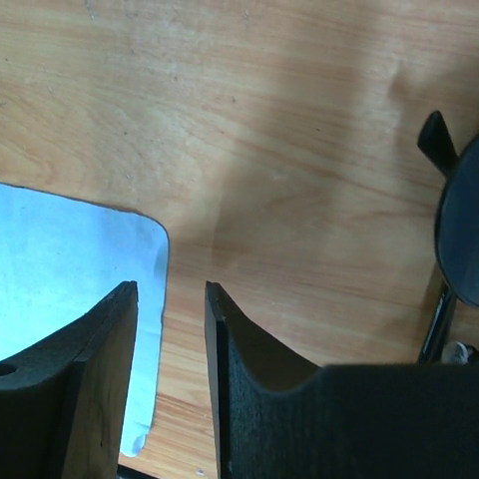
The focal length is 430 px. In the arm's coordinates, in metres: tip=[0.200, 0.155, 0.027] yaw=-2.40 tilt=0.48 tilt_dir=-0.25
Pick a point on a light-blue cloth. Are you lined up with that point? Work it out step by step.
Light-blue cloth: pixel (12, 254)
Spot straight below the gripper: (181, 272)
Error right in the image ≈ -0.074 m
Error up in the image ≈ -0.003 m
Image right, in the arm's axes = (cos(yaw), sin(yaw)) = (cos(-2.40), sin(-2.40)) = (-0.737, -0.675)
Image up, in the arm's axes = (-sin(yaw), cos(yaw)) = (0.675, -0.737)
Move = error right × image right + error up × image up = -0.074 × (-0.737, -0.675) + (-0.003) × (0.675, -0.737) = (0.053, 0.052) m
Goal = tip + move = (0.200, 0.155) + (0.053, 0.052) = (0.253, 0.207) m
Length of the move = √(0.053² + 0.052²) = 0.074 m
Lined up (within 0.02 m)? 0.074 ≥ 0.02, so no
